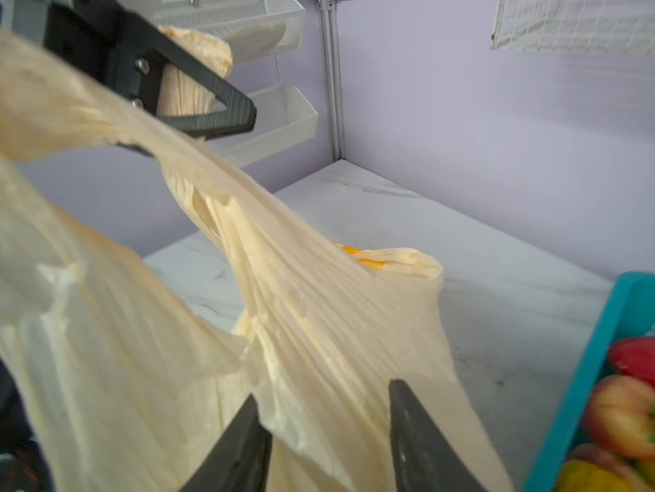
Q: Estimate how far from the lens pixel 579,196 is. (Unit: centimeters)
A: Approximately 43.0 centimeters.
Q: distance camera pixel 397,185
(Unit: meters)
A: Approximately 0.700 meters.
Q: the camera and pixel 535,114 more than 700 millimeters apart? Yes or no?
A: No.
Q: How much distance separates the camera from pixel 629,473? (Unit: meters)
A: Approximately 0.232 meters.
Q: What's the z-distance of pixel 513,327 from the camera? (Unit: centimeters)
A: Approximately 39.5 centimeters.
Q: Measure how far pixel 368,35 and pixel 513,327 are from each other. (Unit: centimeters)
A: Approximately 60.7 centimeters.
